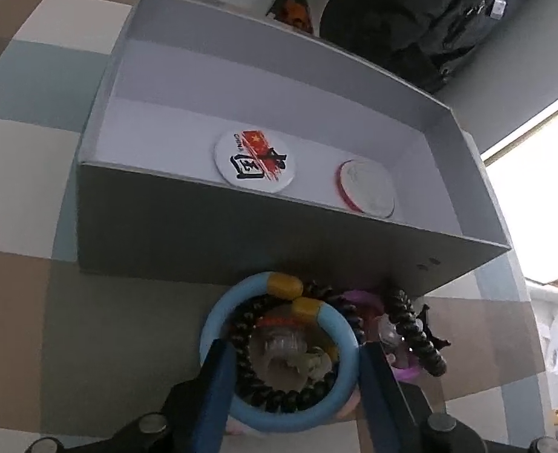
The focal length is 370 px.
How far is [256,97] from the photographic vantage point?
0.604ft

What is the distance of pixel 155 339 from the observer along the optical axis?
12.6cm

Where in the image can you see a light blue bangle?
[283,421]

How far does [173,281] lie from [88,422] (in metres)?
0.063

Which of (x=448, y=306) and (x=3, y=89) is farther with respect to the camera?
(x=448, y=306)

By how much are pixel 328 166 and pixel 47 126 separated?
0.500 ft

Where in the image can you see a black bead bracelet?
(259, 391)

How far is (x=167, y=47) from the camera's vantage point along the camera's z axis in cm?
15.0

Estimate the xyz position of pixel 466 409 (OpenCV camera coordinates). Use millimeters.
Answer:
(109, 104, 177)

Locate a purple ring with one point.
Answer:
[359,300]

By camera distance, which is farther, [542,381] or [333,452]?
[542,381]

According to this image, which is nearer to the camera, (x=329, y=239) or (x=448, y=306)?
(x=329, y=239)

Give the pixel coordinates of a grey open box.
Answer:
(235, 236)

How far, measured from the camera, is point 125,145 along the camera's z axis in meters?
0.156

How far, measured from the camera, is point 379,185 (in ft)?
0.740

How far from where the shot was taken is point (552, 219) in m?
0.614

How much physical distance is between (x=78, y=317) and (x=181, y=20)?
0.125 metres

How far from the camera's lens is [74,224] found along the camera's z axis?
13.1 cm

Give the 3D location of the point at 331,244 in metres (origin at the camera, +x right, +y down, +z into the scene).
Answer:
(0.018, 0.006, 0.126)

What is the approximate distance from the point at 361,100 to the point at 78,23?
176 mm

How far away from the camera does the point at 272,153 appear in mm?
188
